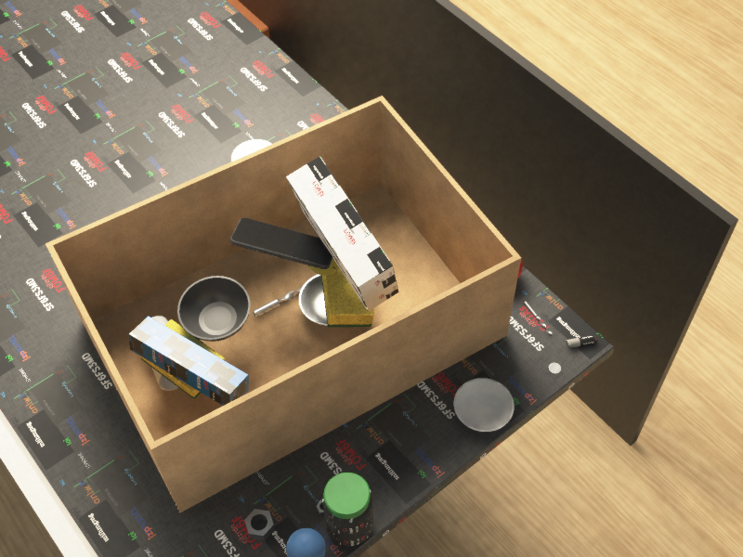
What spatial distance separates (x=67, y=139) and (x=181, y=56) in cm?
30.5

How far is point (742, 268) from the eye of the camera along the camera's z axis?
2.522 meters

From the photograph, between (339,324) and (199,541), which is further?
(339,324)

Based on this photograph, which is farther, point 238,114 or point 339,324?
point 238,114

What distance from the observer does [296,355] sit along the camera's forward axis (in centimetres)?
163.9

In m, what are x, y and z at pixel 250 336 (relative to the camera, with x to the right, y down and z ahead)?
(-0.203, 0.097, 1.661)

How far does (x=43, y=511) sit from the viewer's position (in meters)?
0.973

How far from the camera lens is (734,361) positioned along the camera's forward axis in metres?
2.367

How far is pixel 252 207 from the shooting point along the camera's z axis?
66.70 inches

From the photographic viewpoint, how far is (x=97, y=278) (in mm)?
1614

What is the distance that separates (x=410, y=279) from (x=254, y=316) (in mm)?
277

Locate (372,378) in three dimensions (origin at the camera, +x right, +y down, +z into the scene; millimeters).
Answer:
(2, 152, 1505)

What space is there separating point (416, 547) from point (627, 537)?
0.453 metres

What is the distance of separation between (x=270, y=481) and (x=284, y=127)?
2.430 ft

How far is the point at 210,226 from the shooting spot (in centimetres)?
167.2

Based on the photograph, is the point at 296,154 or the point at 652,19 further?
the point at 652,19

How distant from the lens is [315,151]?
167.6 cm
